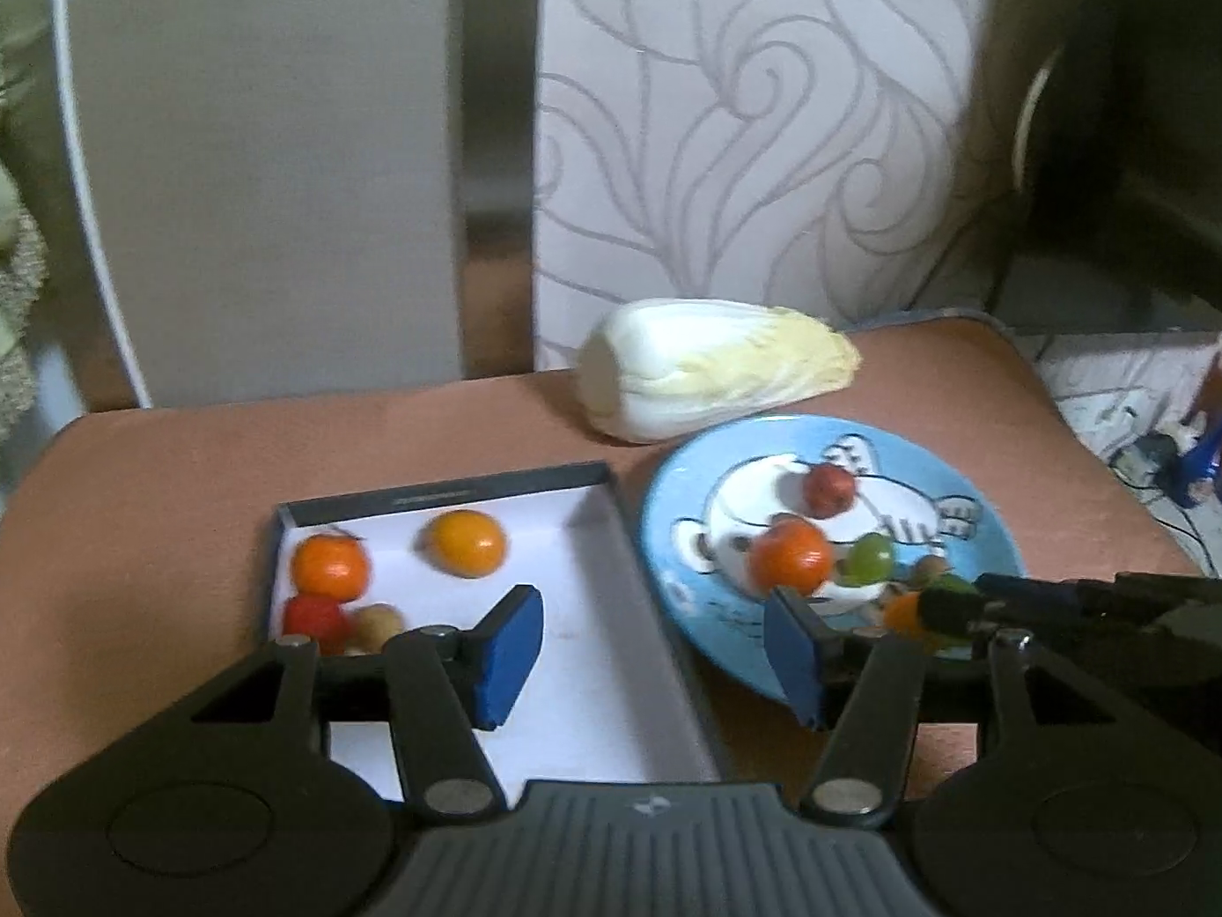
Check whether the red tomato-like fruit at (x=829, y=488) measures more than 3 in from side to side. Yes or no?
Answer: No.
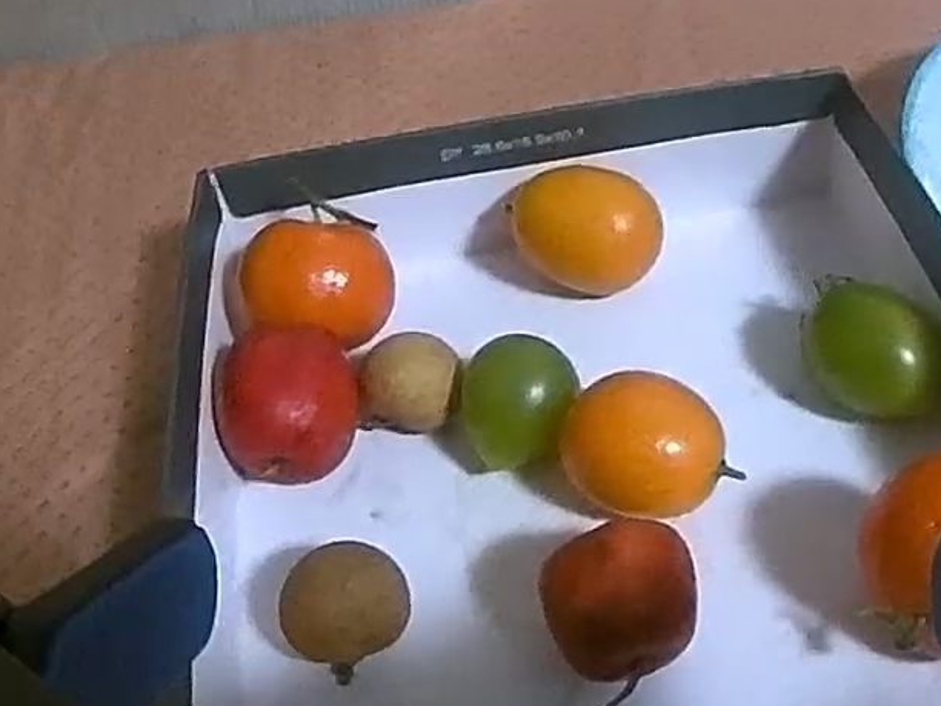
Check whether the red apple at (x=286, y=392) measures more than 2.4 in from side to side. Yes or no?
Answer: No.
